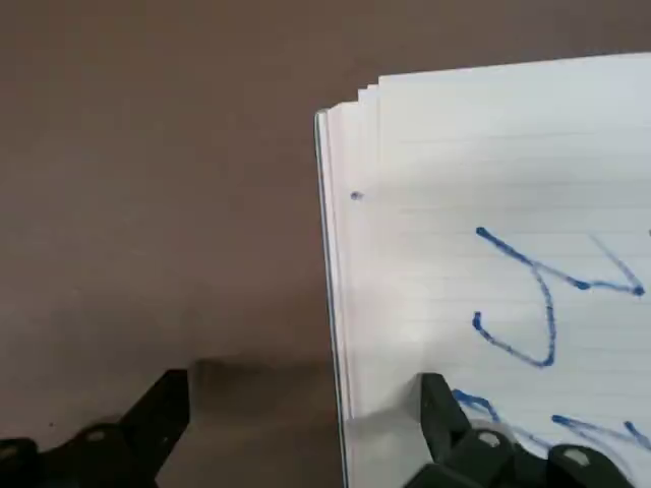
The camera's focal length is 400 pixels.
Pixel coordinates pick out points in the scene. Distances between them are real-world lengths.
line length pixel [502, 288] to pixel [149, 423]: 12 cm
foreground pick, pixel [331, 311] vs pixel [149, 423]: Pixel [149, 423]
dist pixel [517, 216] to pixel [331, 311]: 7 cm
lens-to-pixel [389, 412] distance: 14 cm
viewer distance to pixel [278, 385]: 15 cm
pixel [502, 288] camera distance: 14 cm
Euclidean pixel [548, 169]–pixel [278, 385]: 12 cm
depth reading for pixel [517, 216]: 14 cm
